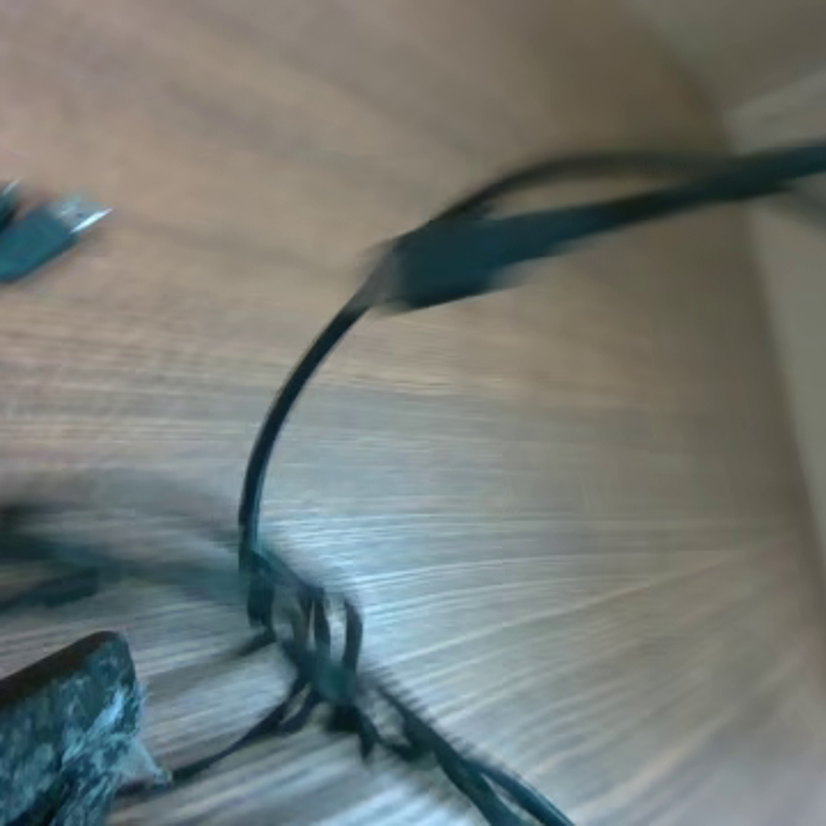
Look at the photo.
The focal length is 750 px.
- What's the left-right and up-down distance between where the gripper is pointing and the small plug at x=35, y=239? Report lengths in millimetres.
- left 148 mm, then up 19 mm
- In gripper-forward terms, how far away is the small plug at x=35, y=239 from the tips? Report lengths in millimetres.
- roughly 163 mm
